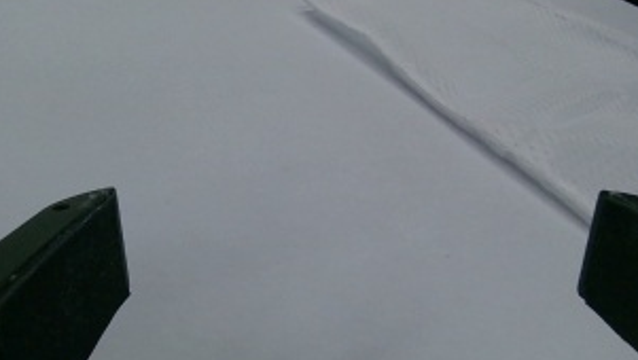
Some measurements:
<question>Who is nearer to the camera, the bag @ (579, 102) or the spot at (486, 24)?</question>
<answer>The bag @ (579, 102)</answer>
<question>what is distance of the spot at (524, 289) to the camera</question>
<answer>19.6 cm</answer>
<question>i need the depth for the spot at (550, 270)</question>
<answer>20.8 cm</answer>
